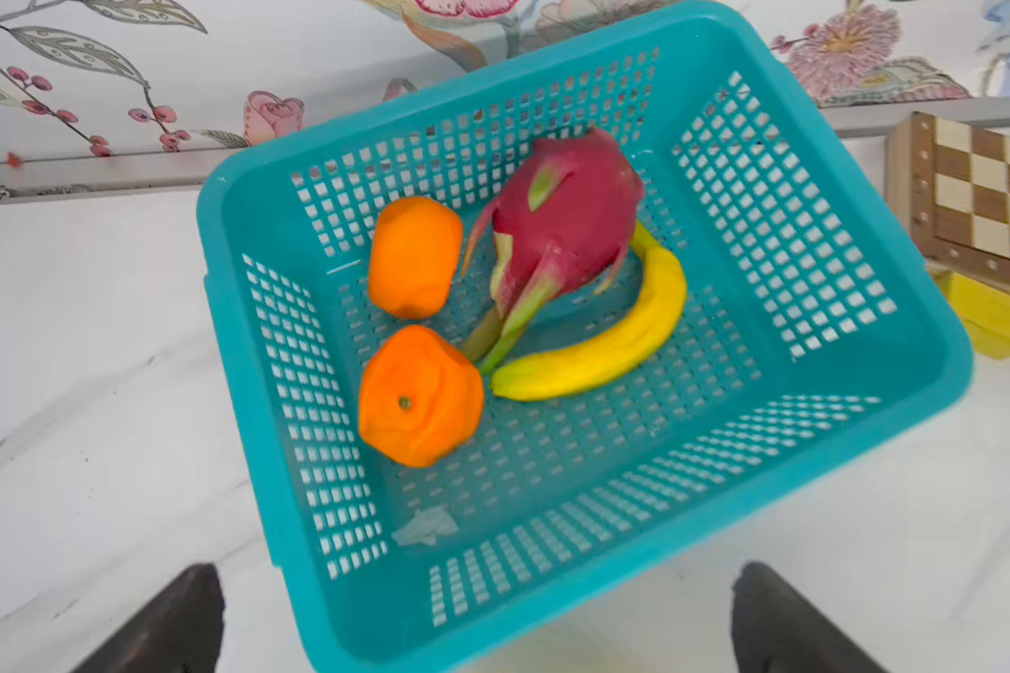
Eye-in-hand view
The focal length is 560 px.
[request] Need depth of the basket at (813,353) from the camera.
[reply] About 35.7 centimeters
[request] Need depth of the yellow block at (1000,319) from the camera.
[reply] About 37.0 centimeters
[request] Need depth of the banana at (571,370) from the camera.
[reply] About 34.6 centimeters
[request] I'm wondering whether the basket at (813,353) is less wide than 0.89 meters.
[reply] Yep
